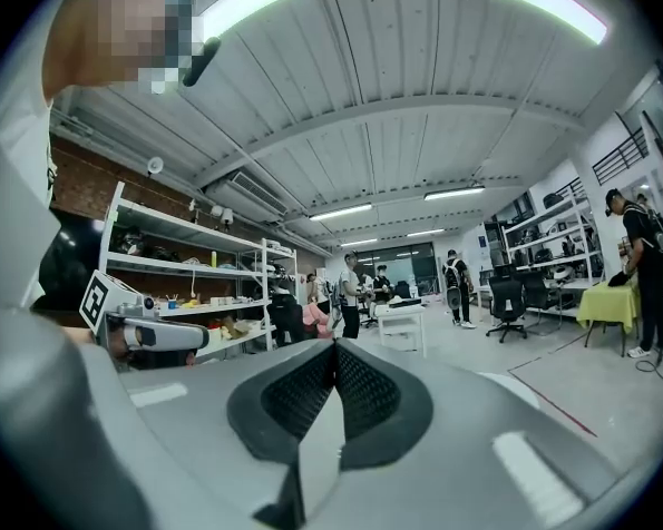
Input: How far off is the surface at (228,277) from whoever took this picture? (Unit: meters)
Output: The camera is 2.624 m from the surface at (228,277).
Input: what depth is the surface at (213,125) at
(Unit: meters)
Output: The camera is 1.210 m from the surface at (213,125).
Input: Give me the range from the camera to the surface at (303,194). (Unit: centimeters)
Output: It's about 306.8 cm away.
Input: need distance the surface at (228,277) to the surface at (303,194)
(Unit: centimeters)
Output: I'd say 202.5 cm.
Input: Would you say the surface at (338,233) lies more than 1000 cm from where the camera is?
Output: nope
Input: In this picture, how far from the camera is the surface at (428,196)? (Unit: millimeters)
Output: Around 2673 mm.
